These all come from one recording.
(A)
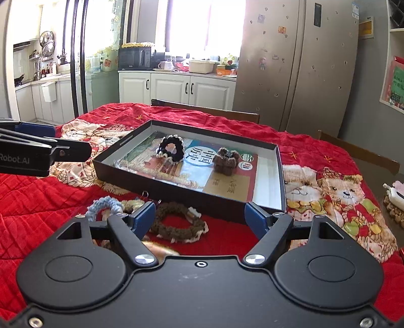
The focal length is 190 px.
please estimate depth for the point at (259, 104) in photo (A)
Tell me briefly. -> Around 1.33 m.
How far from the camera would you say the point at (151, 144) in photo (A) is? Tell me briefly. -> Looks like 0.42 m.
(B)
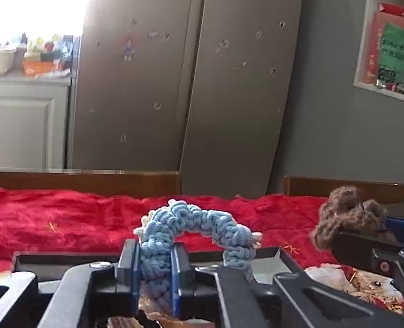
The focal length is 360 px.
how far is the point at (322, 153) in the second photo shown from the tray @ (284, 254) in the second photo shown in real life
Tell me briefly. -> Roughly 1.12 m.
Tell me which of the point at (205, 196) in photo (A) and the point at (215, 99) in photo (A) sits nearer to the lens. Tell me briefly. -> The point at (205, 196) in photo (A), it seems.
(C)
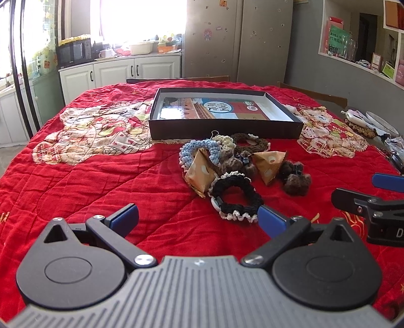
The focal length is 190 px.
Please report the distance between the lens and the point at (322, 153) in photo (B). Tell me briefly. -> Estimated at 1.48 m.
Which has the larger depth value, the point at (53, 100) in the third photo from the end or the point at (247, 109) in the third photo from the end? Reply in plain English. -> The point at (53, 100) in the third photo from the end, I'd say.
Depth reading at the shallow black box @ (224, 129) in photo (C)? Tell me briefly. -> Close to 0.35 m.
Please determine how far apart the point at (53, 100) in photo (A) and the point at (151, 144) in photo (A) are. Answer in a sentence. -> They're about 2.81 m apart.
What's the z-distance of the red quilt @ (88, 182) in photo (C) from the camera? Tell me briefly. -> 0.24 m or so.
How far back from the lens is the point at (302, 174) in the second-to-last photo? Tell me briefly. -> 1.59 m or so.
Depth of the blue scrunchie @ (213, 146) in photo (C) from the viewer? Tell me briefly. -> Roughly 0.28 m.
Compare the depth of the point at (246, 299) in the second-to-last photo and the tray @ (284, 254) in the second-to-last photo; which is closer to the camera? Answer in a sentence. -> The point at (246, 299) in the second-to-last photo is the nearer one.
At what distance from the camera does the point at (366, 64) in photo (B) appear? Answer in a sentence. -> I'd say 1.25 m.
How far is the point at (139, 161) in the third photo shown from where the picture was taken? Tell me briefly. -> 0.29 m, roughly.
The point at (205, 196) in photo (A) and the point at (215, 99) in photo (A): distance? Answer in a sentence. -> My estimate is 1.64 m.
